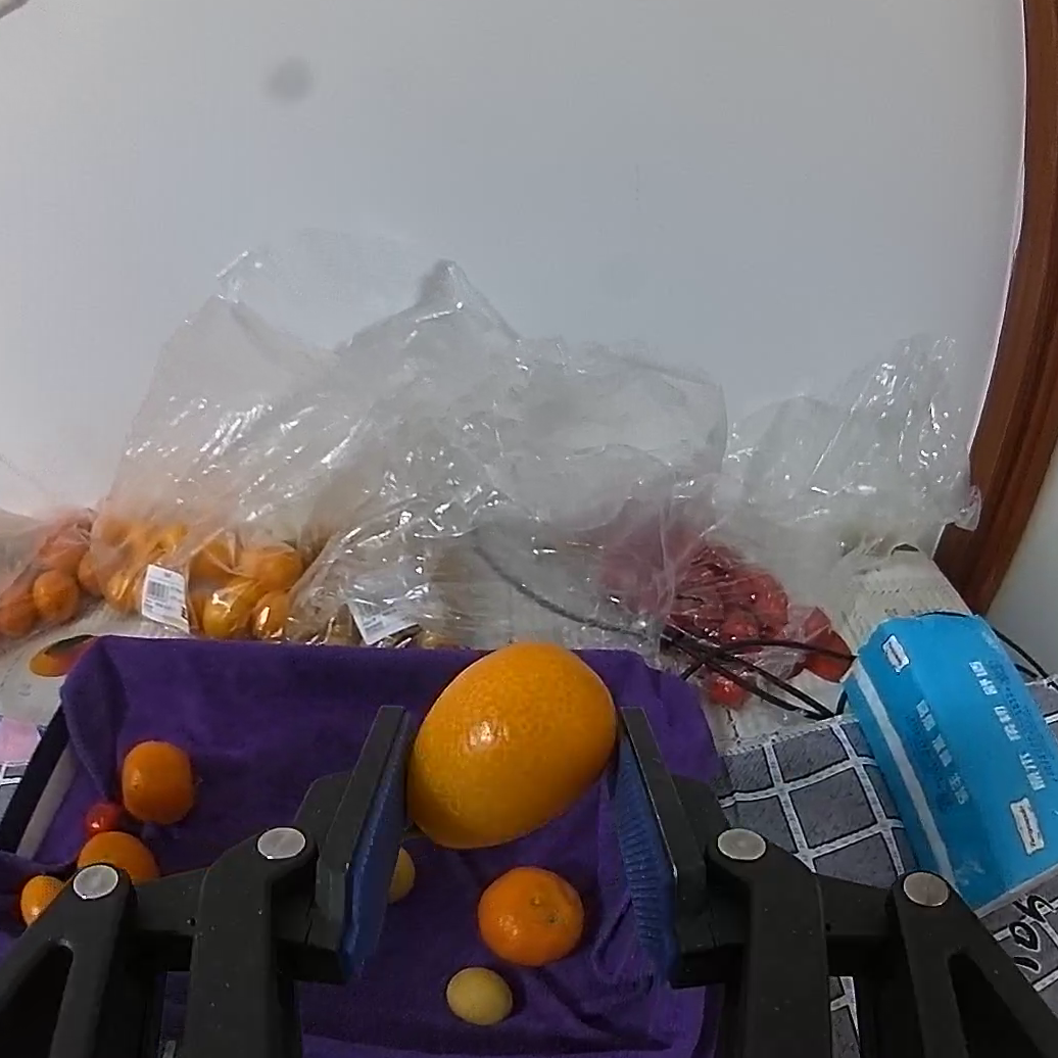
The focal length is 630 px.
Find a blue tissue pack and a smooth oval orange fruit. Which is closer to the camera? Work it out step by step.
Blue tissue pack: at (996, 813), depth ≈ 19.6 cm
Smooth oval orange fruit: at (519, 734), depth ≈ 10.0 cm
Comparison: 10.0 < 19.6
Answer: smooth oval orange fruit
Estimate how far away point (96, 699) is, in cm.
30.7
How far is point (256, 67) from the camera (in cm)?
27.1
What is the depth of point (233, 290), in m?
0.280
